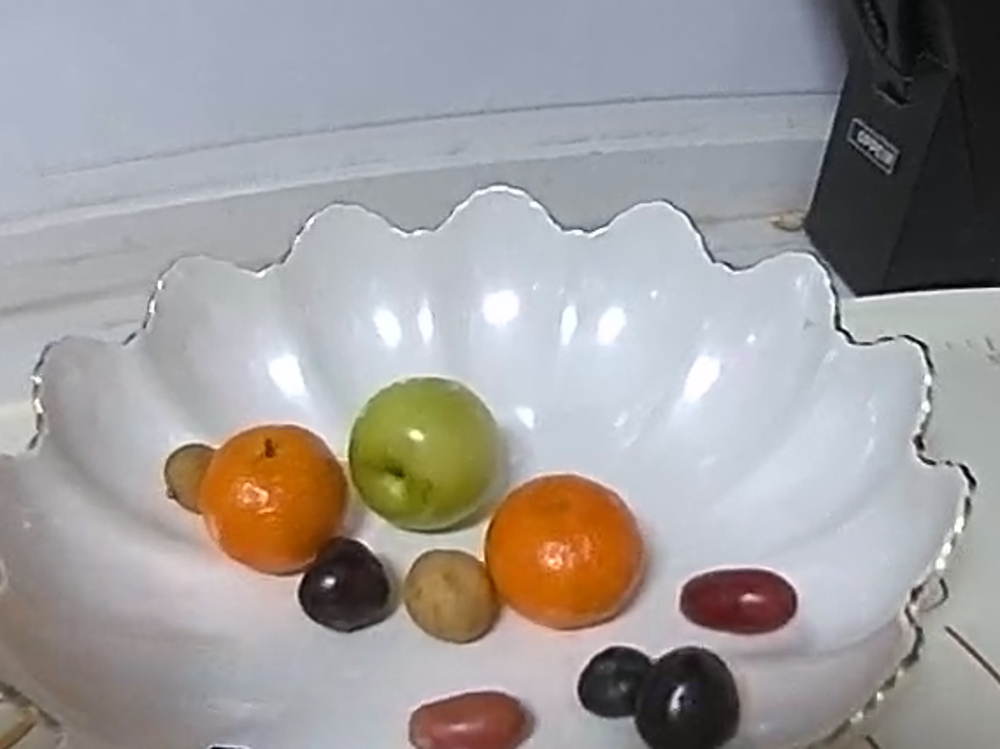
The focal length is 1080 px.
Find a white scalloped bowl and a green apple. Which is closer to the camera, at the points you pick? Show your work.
White scalloped bowl: at (788, 376), depth ~ 36.0 cm
Green apple: at (423, 451), depth ~ 32.1 cm
Depths: 32.1 < 36.0
Closer: green apple
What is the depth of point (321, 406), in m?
0.381
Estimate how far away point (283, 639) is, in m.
0.309
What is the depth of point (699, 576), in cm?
31.8
